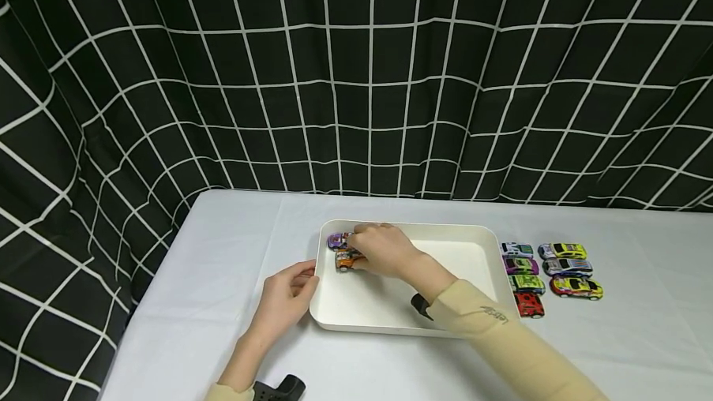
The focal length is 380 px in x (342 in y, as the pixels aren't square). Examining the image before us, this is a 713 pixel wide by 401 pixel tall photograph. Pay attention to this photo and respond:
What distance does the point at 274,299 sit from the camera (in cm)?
45.8

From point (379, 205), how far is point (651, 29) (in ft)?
1.465

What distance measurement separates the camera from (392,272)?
1.554ft

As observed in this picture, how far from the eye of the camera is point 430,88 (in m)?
0.523

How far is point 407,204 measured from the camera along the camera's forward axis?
26.65 inches

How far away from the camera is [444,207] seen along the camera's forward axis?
0.673 m

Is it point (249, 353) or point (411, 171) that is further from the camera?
point (411, 171)

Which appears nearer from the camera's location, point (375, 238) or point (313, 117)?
point (375, 238)

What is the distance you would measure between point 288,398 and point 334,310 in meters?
0.131

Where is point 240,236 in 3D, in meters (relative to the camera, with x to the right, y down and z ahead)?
(-0.196, 0.066, 0.629)

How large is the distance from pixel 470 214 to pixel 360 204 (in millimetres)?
190

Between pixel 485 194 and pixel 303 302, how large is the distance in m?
0.380

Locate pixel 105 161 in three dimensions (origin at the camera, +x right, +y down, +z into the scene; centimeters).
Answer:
(-34.3, -5.9, 49.7)

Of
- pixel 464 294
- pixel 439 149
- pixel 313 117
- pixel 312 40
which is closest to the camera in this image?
pixel 464 294

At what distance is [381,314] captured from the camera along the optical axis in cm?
52.4

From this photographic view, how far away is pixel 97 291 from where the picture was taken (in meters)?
0.437

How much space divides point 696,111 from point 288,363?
66.8cm

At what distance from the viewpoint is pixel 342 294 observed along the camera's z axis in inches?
21.64

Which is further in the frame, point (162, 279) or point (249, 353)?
point (162, 279)

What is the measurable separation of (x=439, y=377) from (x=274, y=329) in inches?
8.31

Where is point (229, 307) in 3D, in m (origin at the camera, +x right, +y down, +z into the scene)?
(-0.180, 0.168, 0.535)

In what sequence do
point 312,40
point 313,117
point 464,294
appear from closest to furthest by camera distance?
point 464,294 → point 312,40 → point 313,117

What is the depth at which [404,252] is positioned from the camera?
0.468m
